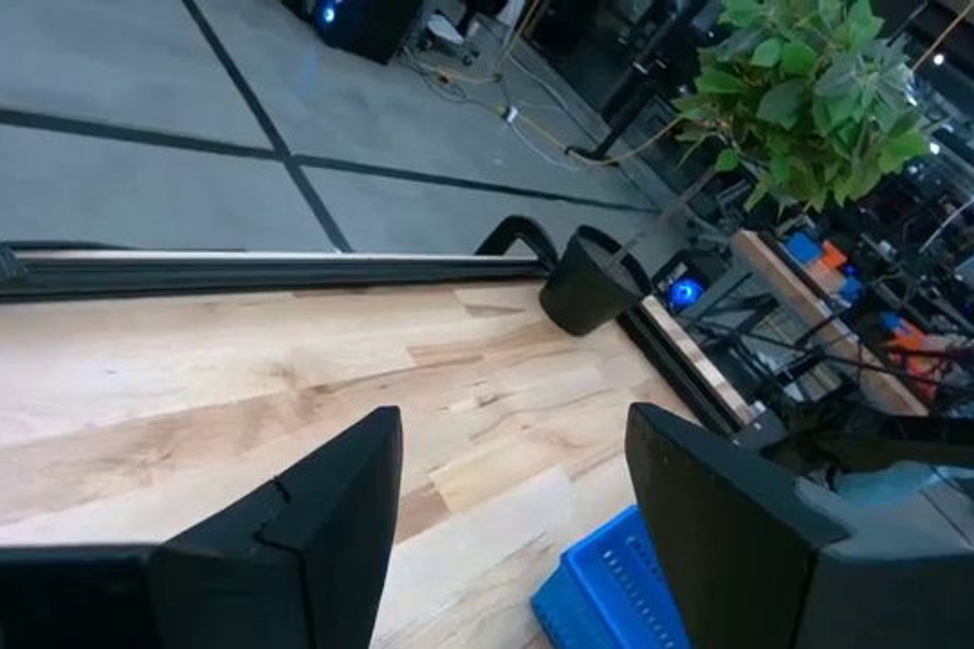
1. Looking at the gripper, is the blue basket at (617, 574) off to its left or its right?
Right.
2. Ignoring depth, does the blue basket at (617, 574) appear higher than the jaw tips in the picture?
No.
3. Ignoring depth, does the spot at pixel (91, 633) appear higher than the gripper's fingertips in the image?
No.
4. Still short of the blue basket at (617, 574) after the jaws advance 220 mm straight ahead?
Yes
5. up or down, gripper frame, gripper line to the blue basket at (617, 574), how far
The blue basket at (617, 574) is 287 mm down.
